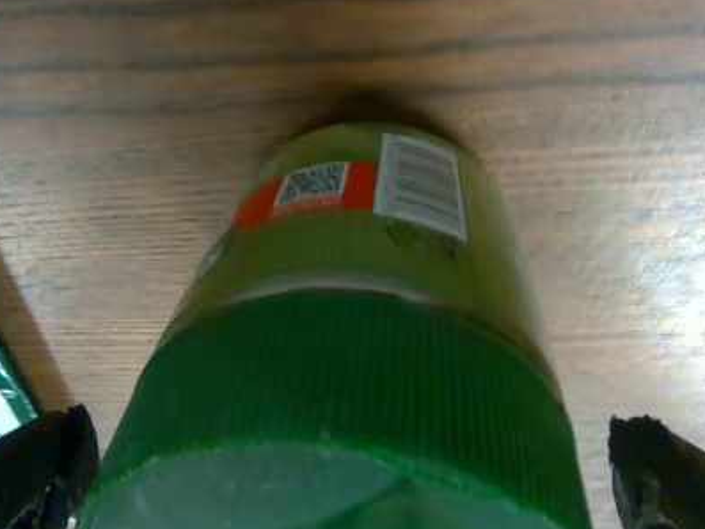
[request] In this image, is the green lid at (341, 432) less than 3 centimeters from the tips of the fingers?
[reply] no
